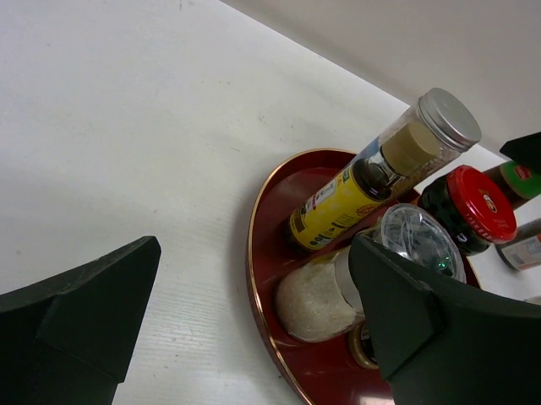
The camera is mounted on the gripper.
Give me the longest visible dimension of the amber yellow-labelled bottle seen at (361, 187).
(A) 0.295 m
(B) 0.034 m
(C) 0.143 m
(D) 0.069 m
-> C
